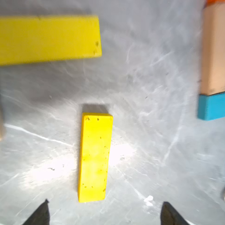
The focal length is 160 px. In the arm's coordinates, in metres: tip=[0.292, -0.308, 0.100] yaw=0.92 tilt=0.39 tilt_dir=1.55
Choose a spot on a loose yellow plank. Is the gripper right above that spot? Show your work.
Loose yellow plank: pixel (94, 156)
Spot straight below the gripper: (85, 159)
Offset right in the picture ≈ 0.010 m
Offset up in the picture ≈ 0.001 m
Picture right, in the arm's axes = (cos(yaw), sin(yaw)) = (cos(0.92), sin(0.92)) = (0.606, 0.796)
Picture up, in the arm's axes = (-sin(yaw), cos(yaw)) = (-0.796, 0.606)
Move = offset right × picture right + offset up × picture up = 0.010 × (0.606, 0.796) + 0.001 × (-0.796, 0.606) = (0.005, 0.009) m
Target = tip + move = (0.292, -0.308) + (0.005, 0.009) = (0.297, -0.299) m
Length of the move = √(0.005² + 0.009²) = 0.010 m
Lined up (within 0.02 m)? 0.010 < 0.02, so yes
